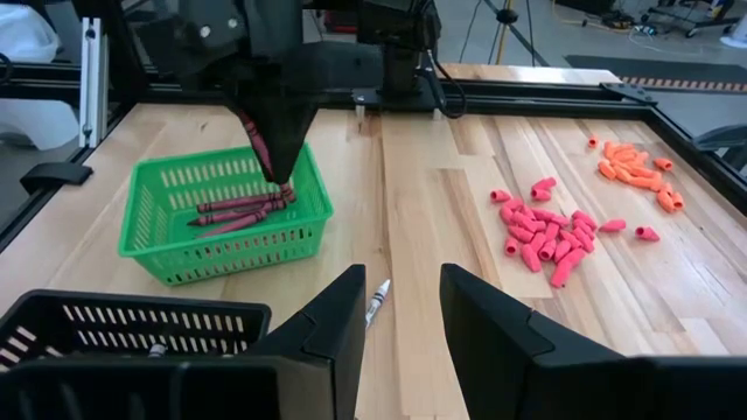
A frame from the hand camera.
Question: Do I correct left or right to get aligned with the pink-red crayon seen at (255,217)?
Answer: Left

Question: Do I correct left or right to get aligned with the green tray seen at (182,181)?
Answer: Left

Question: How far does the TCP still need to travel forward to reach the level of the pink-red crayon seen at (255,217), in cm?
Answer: ~23.7 centimeters

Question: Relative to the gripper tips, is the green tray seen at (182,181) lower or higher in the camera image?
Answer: Higher

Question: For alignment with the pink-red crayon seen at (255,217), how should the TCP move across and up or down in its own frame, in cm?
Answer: 12.2 centimeters to the left and 7.4 centimeters down

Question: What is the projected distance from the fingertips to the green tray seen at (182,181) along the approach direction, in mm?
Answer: ~240 millimeters

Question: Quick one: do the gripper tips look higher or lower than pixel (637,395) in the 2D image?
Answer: Higher

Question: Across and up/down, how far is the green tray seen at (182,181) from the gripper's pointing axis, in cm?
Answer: 18.6 centimeters to the left and 4.0 centimeters down

